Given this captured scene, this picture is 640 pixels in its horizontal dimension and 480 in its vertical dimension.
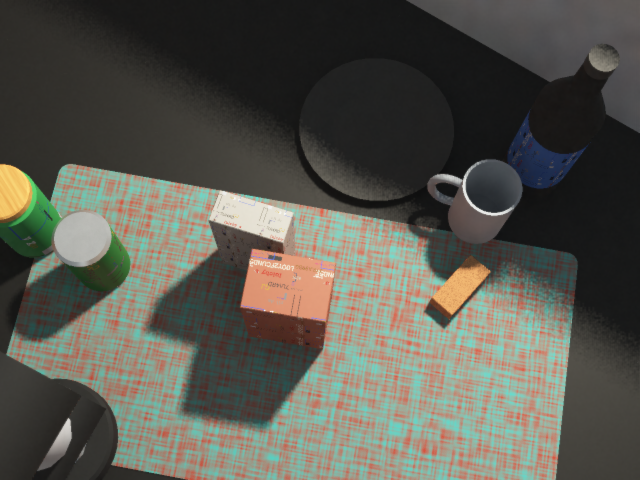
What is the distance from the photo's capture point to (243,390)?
3.516 feet

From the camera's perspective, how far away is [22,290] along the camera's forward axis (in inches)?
43.50

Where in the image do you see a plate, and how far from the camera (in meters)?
(376, 129), 1.170 meters

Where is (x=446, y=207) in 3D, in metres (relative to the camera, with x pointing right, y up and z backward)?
(0.160, 0.041, -1.144)

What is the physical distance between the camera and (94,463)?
101.1 cm

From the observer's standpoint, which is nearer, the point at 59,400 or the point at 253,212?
the point at 59,400

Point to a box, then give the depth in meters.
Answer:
[287,298], 0.942 meters

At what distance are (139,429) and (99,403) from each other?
0.060 meters

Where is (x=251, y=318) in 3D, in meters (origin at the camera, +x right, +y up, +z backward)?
(-0.074, -0.085, -0.983)

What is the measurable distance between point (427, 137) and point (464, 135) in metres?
0.050

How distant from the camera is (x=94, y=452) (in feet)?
3.328

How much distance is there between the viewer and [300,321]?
3.128ft

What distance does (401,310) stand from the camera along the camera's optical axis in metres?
1.103

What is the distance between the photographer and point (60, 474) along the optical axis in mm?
933

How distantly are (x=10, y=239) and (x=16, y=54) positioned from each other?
0.297 m

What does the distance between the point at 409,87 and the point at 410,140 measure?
0.072m

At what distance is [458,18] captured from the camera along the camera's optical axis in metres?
1.195

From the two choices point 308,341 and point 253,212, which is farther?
point 308,341

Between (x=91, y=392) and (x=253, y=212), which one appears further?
(x=91, y=392)
